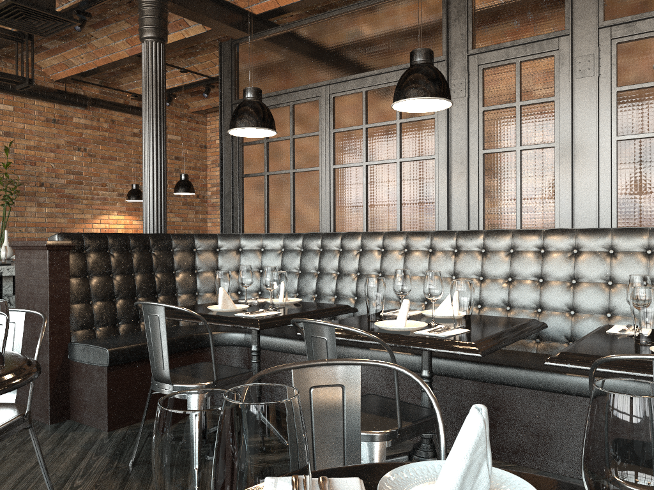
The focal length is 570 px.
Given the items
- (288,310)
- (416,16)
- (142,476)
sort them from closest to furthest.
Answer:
(142,476) < (288,310) < (416,16)

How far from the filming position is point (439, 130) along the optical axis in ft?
13.7

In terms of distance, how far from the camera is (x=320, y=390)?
1.36 m

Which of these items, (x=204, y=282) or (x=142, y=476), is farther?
(x=204, y=282)

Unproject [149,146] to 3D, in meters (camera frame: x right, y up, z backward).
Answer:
(-1.52, 0.85, -4.85)

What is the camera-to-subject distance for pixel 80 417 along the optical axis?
3573 millimetres

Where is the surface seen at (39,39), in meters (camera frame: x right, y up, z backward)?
(-3.62, 2.58, -7.12)

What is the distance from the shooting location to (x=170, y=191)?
990 centimetres

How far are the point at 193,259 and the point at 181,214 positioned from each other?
19.2 feet

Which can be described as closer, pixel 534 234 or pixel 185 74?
pixel 534 234

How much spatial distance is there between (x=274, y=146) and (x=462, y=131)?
1.81 meters

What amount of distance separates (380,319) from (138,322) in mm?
2138

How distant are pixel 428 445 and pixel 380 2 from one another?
3.39 meters

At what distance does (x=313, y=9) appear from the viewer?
20.4 ft

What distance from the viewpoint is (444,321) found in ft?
8.82

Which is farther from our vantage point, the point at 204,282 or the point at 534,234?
the point at 204,282

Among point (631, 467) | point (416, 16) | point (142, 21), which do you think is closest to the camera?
point (631, 467)

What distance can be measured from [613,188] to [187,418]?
3521 millimetres

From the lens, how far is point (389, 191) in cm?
446

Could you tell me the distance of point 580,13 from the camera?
361 centimetres

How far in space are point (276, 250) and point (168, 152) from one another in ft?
20.0

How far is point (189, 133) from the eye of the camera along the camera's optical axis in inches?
403

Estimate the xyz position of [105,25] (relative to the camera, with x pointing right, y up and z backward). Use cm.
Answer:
(-260, 258, -665)
